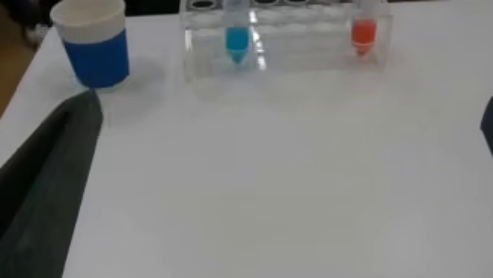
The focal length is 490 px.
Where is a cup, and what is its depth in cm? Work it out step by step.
Pixel: (88, 14)
Endpoints: (64, 42), (126, 38)
Size in the image = √((126 − 64)² + (42 − 38)²) = 62 px
Real size ≈ 6.3 cm
Depth = focal length × real size ÷ size in the image = 490 × 6.3 ÷ 62 = 49.8 cm
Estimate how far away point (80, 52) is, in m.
0.51
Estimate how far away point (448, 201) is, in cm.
41.4
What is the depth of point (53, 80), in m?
0.57
